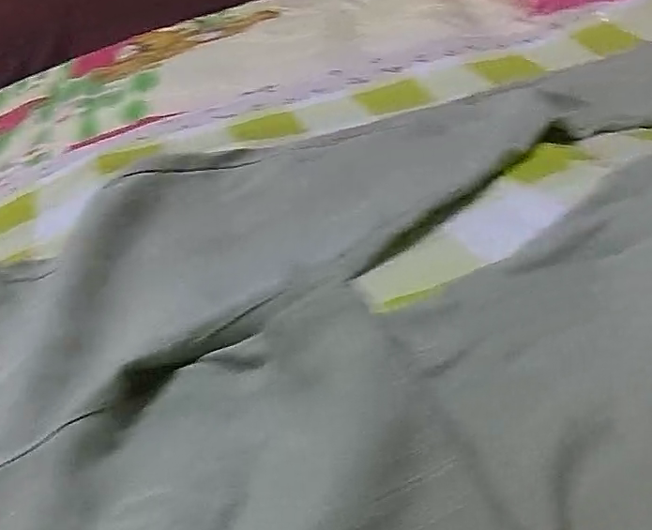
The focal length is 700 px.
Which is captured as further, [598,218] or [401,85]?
[401,85]

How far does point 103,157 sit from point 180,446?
1.336 feet

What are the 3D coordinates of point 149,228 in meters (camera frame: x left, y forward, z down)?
(0.101, 0.394, -0.024)

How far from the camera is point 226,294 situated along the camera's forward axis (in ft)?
1.044

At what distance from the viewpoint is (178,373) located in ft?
0.800

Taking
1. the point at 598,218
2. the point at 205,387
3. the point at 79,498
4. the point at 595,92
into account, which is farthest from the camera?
the point at 595,92

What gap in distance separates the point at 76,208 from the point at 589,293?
1.166ft

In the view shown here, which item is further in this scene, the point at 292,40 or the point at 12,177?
the point at 292,40

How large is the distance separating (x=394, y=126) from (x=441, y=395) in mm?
305

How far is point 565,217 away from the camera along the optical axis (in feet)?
1.045

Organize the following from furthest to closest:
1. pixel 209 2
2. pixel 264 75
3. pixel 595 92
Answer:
pixel 209 2
pixel 264 75
pixel 595 92

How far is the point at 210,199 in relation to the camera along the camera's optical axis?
431mm

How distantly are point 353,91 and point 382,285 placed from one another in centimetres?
33.8

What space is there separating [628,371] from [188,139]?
428mm

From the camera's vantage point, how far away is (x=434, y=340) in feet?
0.827

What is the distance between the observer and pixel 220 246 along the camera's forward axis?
0.370m

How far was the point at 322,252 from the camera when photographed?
0.341 m

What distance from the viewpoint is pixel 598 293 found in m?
0.256

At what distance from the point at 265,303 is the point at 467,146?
0.645 ft

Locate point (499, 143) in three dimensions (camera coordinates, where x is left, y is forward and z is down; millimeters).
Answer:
(-104, 421, -78)

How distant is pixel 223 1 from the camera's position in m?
2.014

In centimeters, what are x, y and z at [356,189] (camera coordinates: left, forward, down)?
(-1.7, 40.0, -4.3)

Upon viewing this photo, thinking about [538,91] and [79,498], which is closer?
[79,498]
